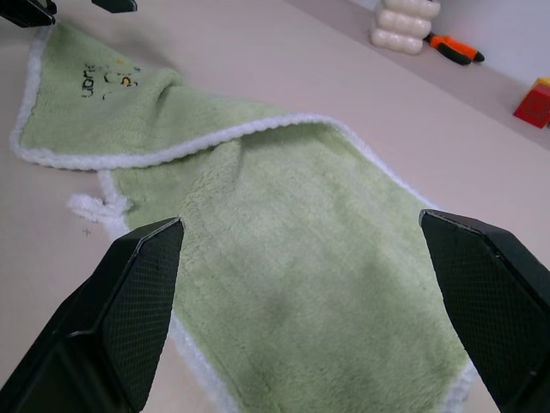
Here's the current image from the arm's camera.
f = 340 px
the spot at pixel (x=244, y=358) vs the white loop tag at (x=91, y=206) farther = The white loop tag at (x=91, y=206).
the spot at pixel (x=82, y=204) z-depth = 22cm.
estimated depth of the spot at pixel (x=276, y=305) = 19cm.
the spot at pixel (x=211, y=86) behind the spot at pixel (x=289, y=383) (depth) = 19cm.
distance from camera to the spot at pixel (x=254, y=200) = 24cm.
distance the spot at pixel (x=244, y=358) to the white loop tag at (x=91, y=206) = 14cm.
